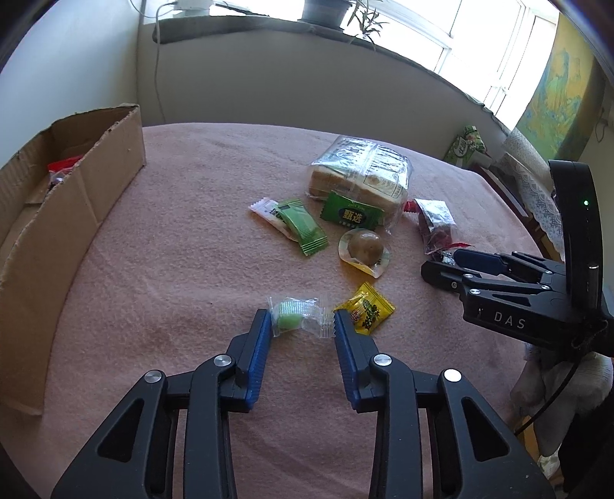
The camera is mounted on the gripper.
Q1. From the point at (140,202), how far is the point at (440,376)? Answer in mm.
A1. 222 millimeters

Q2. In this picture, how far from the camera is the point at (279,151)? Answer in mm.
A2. 242 millimeters

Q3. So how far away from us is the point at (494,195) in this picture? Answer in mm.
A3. 357 millimeters

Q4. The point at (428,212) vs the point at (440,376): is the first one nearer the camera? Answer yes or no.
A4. no

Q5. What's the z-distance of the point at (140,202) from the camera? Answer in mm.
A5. 159 millimeters

